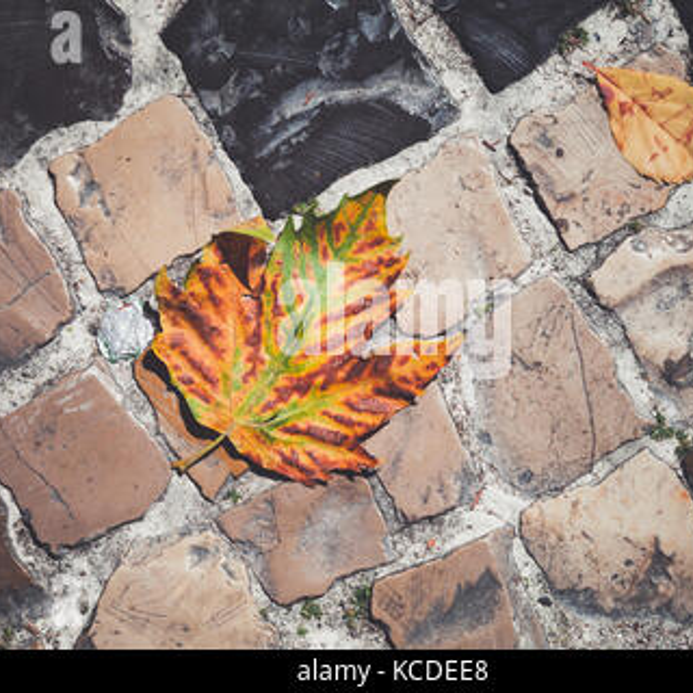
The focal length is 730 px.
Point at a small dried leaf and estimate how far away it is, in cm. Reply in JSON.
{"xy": [661, 124], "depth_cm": 35.5}
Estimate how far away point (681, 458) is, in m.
0.361
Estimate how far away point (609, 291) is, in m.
0.357
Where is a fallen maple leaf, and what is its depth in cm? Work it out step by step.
Location: (295, 341)
Edges: (185, 468), (384, 191)
Apparent size = √((384 - 185)² + (468 - 191)²) = 341 px
Physical size ≈ 16.0 cm
Distance = focal length × physical size / apparent size = 730 × 16.0 / 341 = 34.3 cm
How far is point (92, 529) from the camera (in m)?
0.363
